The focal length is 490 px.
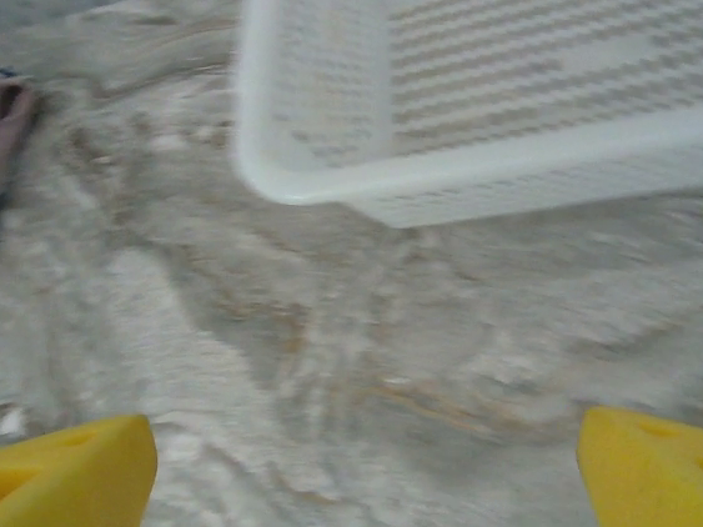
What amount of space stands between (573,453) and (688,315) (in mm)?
81

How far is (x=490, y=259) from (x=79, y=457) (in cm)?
21.6

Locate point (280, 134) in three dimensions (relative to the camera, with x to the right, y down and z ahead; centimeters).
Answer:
(-3.0, -5.4, 20.4)

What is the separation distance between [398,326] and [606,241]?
0.113 metres

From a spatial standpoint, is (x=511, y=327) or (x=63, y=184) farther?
(x=63, y=184)

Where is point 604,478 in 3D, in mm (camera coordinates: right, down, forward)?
(45, 38, 85)

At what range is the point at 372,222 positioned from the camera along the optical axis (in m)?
0.289

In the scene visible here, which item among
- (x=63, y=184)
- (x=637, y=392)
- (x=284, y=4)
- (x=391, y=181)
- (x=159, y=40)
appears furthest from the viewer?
(x=159, y=40)

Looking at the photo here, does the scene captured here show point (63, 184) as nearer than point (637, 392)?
No

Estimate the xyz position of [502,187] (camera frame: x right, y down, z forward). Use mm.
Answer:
(65, -33, 208)

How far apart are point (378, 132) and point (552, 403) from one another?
18.0cm

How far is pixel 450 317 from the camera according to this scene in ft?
0.821

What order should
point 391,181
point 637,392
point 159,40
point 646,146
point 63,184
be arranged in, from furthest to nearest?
point 159,40 → point 63,184 → point 637,392 → point 391,181 → point 646,146

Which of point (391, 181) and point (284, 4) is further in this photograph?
point (284, 4)

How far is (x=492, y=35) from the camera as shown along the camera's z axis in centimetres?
30.9

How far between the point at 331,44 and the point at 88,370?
251 mm

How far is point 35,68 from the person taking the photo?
1.620 feet

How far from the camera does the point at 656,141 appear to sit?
0.144 meters

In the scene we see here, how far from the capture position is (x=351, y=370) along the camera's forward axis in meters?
0.257

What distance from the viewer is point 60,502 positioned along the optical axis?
0.227 ft

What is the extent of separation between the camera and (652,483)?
0.072 m

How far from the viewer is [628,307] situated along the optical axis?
22.4 cm

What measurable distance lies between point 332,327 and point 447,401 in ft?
0.240
